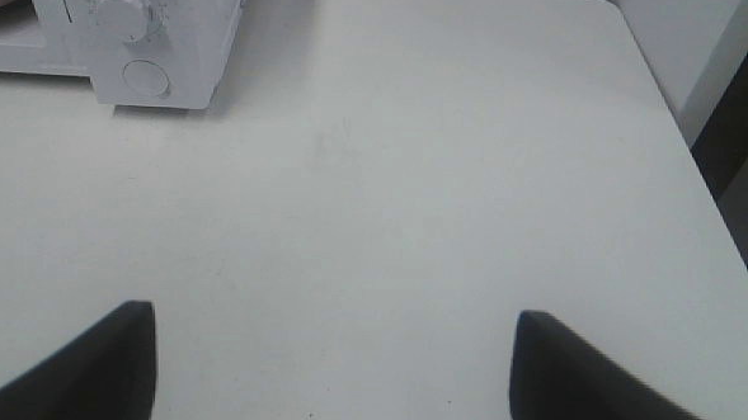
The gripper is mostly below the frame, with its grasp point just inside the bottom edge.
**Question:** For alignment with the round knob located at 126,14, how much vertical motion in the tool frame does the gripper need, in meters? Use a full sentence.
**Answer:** From the hand camera's perspective, the round knob located at 126,14 is offset from the gripper centerline by 0.030 metres up.

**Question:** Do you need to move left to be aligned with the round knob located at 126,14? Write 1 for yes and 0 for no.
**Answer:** 1

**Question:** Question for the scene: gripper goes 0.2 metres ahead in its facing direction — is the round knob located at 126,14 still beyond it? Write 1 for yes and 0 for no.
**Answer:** 1

